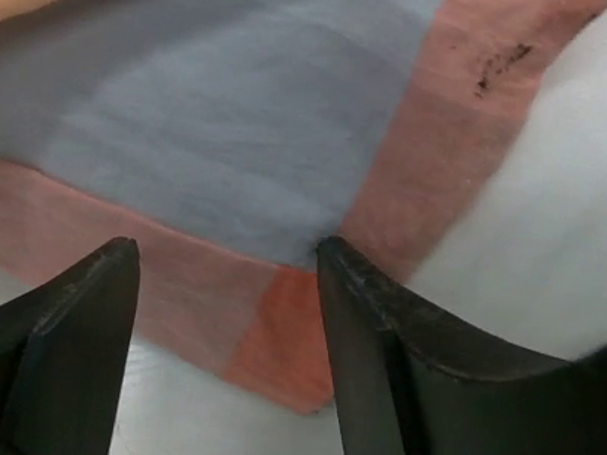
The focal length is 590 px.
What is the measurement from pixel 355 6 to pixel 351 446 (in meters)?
0.092

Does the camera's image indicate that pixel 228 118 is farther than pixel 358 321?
Yes

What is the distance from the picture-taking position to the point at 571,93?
15.2 centimetres

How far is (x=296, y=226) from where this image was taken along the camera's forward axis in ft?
0.489

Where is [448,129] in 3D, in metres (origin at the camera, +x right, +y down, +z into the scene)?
(0.034, -0.023, 0.139)

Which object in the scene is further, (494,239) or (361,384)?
(494,239)

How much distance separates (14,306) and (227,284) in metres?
0.068

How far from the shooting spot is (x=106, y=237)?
15.9 centimetres

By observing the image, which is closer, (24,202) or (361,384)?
(361,384)

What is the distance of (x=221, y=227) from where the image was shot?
0.152 metres

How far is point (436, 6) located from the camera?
0.461 feet

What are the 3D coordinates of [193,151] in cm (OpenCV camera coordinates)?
(-2.8, -1.9, 14.5)

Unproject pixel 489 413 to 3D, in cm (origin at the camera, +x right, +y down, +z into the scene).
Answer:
(1.6, 1.6, 5.3)

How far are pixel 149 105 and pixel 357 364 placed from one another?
80 millimetres

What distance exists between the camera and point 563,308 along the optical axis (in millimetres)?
165

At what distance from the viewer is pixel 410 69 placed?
5.22 inches

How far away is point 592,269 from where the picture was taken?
0.162 meters

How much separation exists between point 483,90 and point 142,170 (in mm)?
87

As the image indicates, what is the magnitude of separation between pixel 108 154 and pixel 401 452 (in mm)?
106

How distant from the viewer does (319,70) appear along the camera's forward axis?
0.135m

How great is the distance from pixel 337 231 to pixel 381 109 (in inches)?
1.23
